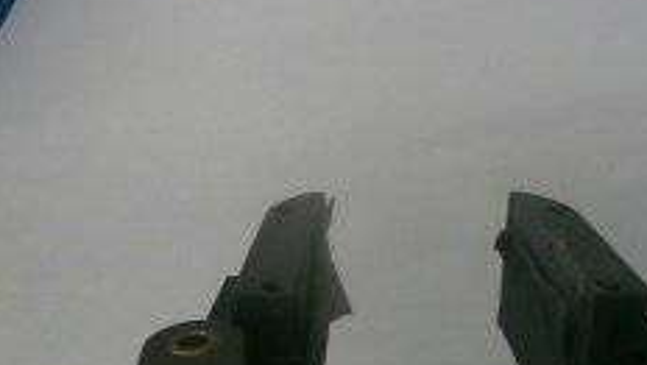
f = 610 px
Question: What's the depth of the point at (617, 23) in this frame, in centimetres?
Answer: Approximately 17.4 cm.

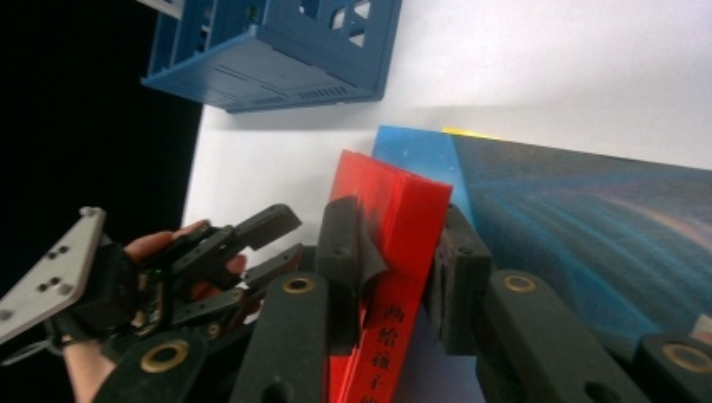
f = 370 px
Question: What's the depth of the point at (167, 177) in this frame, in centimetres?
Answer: Approximately 101.4 cm.

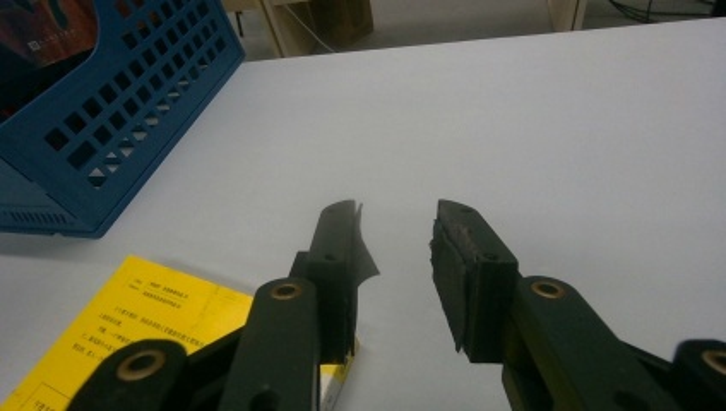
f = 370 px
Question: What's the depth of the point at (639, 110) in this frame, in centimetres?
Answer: Approximately 24.0 cm.

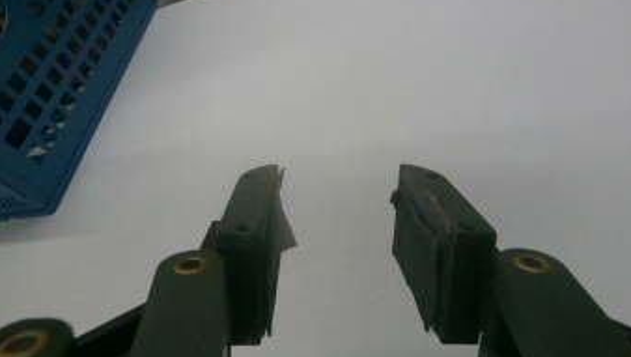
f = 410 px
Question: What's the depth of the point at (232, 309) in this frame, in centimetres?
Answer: Approximately 7.5 cm.

